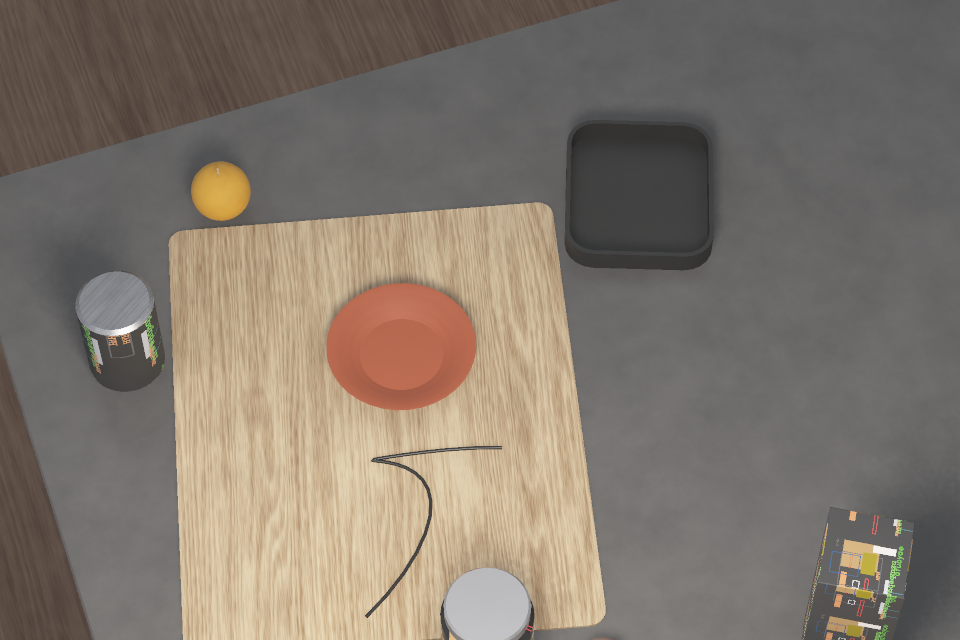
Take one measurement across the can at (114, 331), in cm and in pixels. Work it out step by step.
Physical size ≈ 7.1 cm
Edge pixels: (83, 338), (158, 323)
Size in pixels = sqrt((158 - 83)^2 + (338 - 323)^2) = 76 px
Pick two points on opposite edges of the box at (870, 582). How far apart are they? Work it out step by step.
Physical size ≈ 7.6 cm
Edge pixels: (815, 573), (905, 589)
Size in pixels = sqrt((905 - 815)^2 + (589 - 573)^2) = 91 px
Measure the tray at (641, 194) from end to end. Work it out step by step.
Physical size ≈ 14.9 cm
Edge pixels: (566, 193), (712, 196)
Size in pixels = sqrt((712 - 566)^2 + (196 - 193)^2) = 146 px
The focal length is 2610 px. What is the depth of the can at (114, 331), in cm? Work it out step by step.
Depth = focal length * physical size / size in pixels = 2610 * 7.1 / 76 = 243.8 cm
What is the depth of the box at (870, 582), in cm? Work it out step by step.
Depth = focal length * physical size / size in pixels = 2610 * 7.6 / 91 = 218.0 cm
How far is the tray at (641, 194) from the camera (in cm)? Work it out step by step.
Depth = focal length * physical size / size in pixels = 2610 * 14.9 / 146 = 266.4 cm
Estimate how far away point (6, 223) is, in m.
2.648
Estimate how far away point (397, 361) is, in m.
2.549
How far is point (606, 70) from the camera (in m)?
2.751
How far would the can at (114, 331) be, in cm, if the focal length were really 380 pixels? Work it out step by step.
Depth = focal length * physical size / size in pixels = 380 * 7.1 / 76 = 35.5 cm
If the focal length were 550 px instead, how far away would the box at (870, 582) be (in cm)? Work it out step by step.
Depth = focal length * physical size / size in pixels = 550 * 7.6 / 91 = 45.9 cm
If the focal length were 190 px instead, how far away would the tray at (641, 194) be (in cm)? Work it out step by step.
Depth = focal length * physical size / size in pixels = 190 * 14.9 / 146 = 19.4 cm
